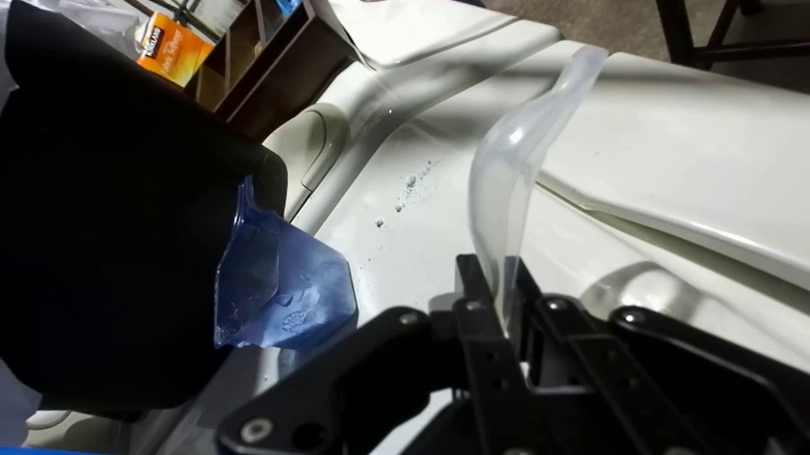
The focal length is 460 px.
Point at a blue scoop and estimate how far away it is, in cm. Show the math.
Pixel: (317, 291)
Opposite edges: (220, 262), (349, 267)
Size in pixels = sqrt((349 - 220)**2 + (267 - 262)**2) = 129 px
Actual size ~ 8.5 cm
Distance from the camera = focal length * actual size / size in pixels = 460 * 8.5 / 129 = 30.3 cm
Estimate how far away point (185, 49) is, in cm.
79.4
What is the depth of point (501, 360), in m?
0.096
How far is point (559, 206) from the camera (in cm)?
23.4
